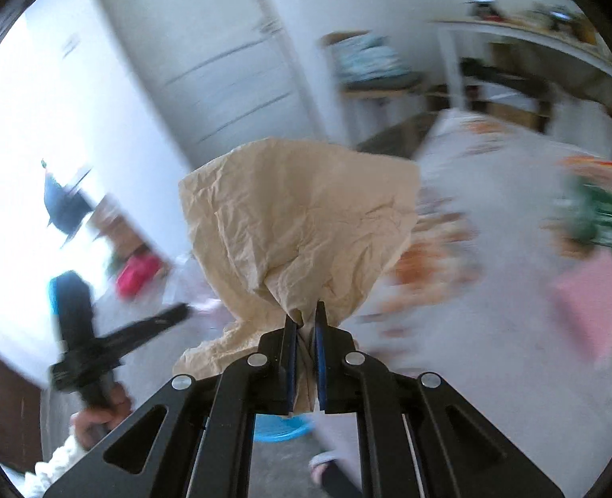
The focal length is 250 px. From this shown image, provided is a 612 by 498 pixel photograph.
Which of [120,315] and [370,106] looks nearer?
[120,315]

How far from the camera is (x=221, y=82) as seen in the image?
1.035 metres

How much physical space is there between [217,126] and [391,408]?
1419mm

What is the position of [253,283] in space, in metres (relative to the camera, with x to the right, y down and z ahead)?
(-0.024, 0.016, 0.108)

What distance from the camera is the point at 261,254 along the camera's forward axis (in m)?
0.108

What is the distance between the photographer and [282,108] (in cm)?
129.1

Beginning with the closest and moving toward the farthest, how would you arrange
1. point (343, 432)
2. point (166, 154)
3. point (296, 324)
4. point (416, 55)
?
point (296, 324)
point (343, 432)
point (166, 154)
point (416, 55)

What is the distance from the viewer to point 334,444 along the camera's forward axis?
0.479ft

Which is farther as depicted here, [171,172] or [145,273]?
[145,273]

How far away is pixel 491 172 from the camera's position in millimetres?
261

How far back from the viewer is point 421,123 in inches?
54.92

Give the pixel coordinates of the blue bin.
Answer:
(280, 430)

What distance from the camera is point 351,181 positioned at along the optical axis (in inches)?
4.49

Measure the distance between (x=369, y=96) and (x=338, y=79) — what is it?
8.75 inches

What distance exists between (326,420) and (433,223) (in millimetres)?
224

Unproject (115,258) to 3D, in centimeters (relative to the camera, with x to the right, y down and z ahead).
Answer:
(-123.0, 6.9, 122.6)

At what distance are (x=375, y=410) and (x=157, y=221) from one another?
133.5cm

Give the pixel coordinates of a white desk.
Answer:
[526,32]

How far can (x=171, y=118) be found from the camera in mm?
1006
